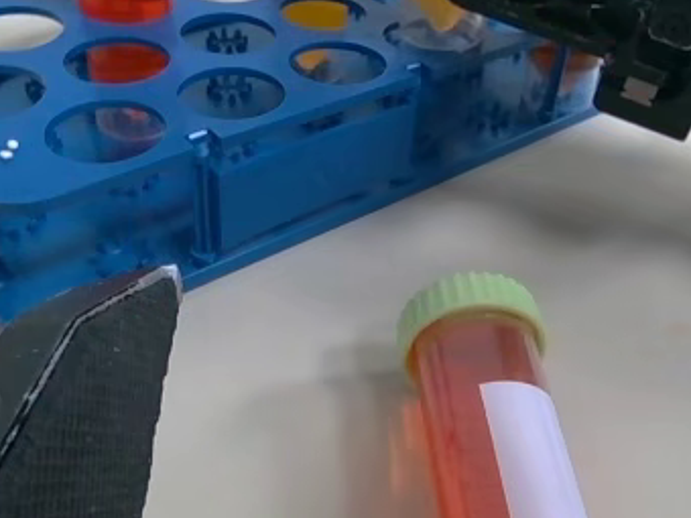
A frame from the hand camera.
Q: the camera and pixel [665, 108] more than 400 millimeters apart? Answer yes or no.
A: No.
Q: In this picture, how far from the camera is pixel [342, 234] (millimetres)? Number only.
A: 251
Q: How far is pixel [151, 386] away from pixel [531, 167] (millimetres)? Number only.
A: 214
Q: How much farther than pixel [230, 261] is pixel [531, 167] from the camera (millimetres)? Number only.
A: 54
Q: Report the point-to-point distance between pixel [230, 261] and pixel [33, 250]. In millimetres, please. Number only.
A: 51
Q: What's the distance to pixel [86, 482] from the camera position (millimetres)? Number only.
A: 76
